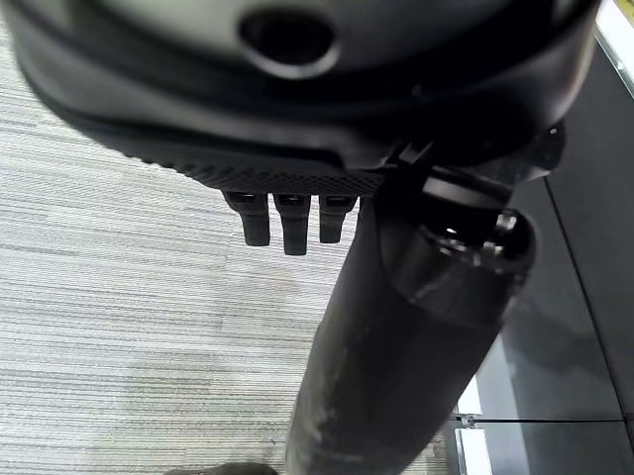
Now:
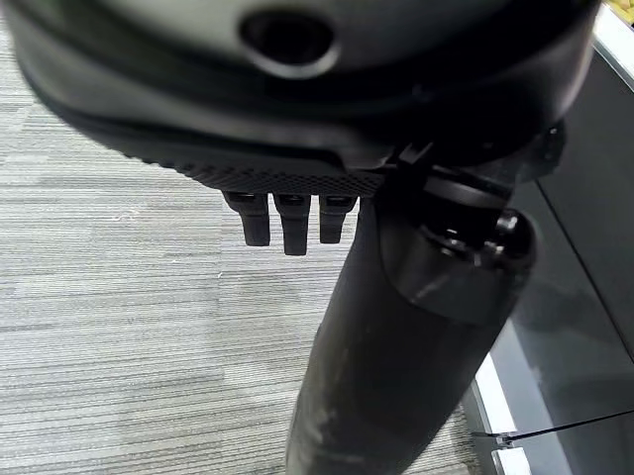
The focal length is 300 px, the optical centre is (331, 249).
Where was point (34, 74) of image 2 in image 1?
on the gripper
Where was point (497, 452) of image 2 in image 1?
[460, 431]
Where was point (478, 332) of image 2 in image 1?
on the gripper
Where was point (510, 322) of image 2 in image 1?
hidden
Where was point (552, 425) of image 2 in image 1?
[517, 416]
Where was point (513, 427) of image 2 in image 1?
[479, 411]
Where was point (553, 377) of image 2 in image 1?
[528, 376]
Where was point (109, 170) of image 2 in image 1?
hidden
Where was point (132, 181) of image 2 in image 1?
hidden
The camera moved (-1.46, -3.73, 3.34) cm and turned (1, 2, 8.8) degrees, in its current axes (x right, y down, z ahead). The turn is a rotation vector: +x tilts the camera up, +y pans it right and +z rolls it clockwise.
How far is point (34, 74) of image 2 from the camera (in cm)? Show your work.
Match in image 1: it moves with the camera, so can't triangulate
Estimated depth ≈ 4.9 cm
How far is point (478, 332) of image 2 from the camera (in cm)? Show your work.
Match in image 1: it moves with the camera, so can't triangulate
Estimated depth ≈ 6.4 cm
